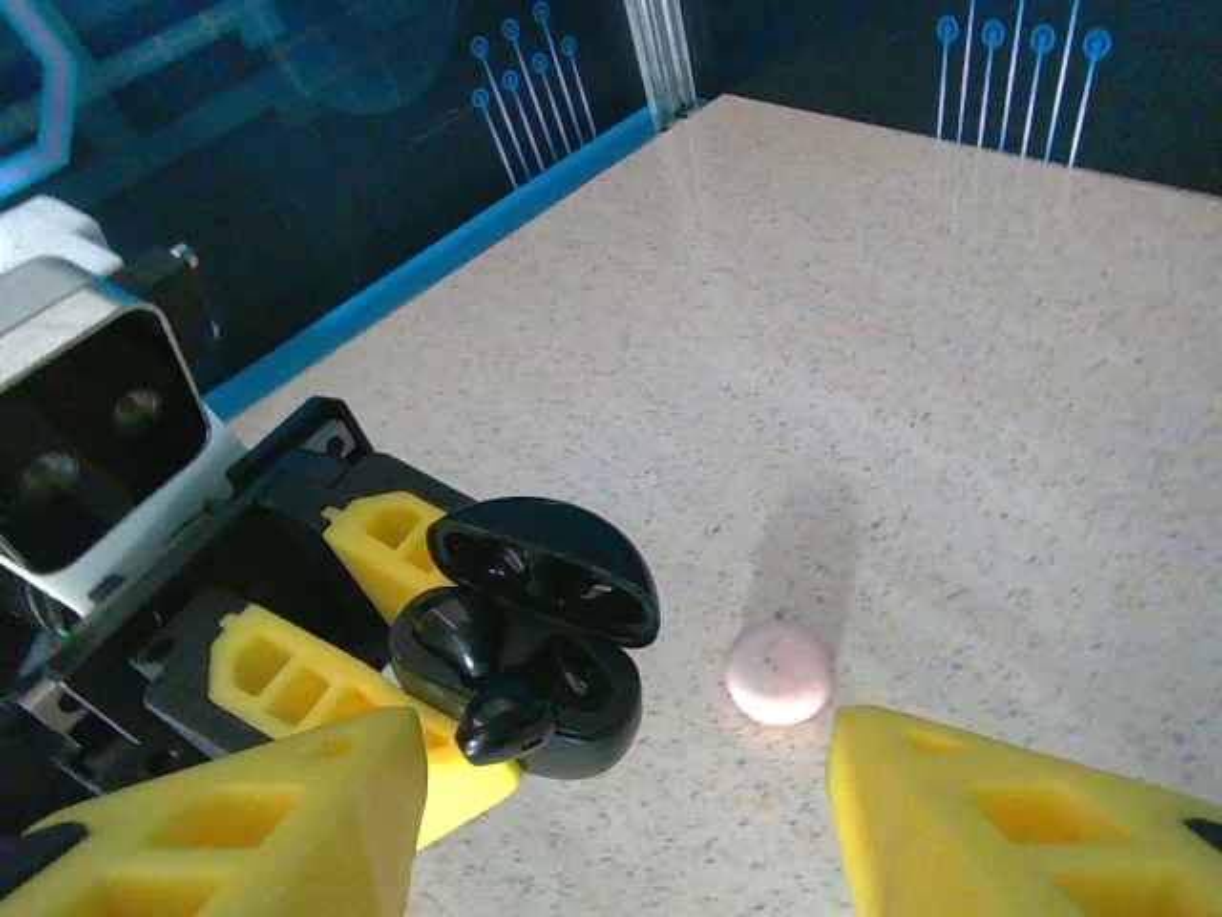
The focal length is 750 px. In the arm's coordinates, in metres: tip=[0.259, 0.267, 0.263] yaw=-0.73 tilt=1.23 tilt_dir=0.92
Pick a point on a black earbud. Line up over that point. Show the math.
Black earbud: pixel (516, 705)
Spot straight below the gripper: below the image
Offset right in the image ≈ -0.021 m
Offset up in the image ≈ 0.015 m
Image right, in the arm's axes = (cos(yaw), sin(yaw)) = (cos(-0.73), sin(-0.73)) = (0.745, -0.667)
Image up, in the arm's axes = (-sin(yaw), cos(yaw)) = (0.667, 0.745)
Move = offset right * image right + offset up * image up = -0.021 * (0.745, -0.667) + 0.015 * (0.667, 0.745) = (-0.006, 0.025) m
New position = tip + move = (0.259, 0.267) + (-0.006, 0.025) = (0.253, 0.292) m
Length of the move = sqrt((-0.006)^2 + 0.025^2) = 0.026 m
Lined up before moving (within 0.02 m)? 0.026 >= 0.02, so no
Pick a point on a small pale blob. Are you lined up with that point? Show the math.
Small pale blob: pixel (778, 673)
Spot straight below the gripper: below the image
Offset right in the image ≈ 0.016 m
Offset up in the image ≈ 0.126 m
Image right, in the arm's axes = (cos(yaw), sin(yaw)) = (cos(-0.73), sin(-0.73)) = (0.745, -0.667)
Image up, in the arm's axes = (-sin(yaw), cos(yaw)) = (0.667, 0.745)
Move = offset right * image right + offset up * image up = 0.016 * (0.745, -0.667) + 0.126 * (0.667, 0.745) = (0.096, 0.083) m
New position = tip + move = (0.259, 0.267) + (0.096, 0.083) = (0.355, 0.350) m
Length of the move = sqrt(0.096^2 + 0.083^2) = 0.127 m
Lined up (within 0.02 m)? 0.127 >= 0.02, so no
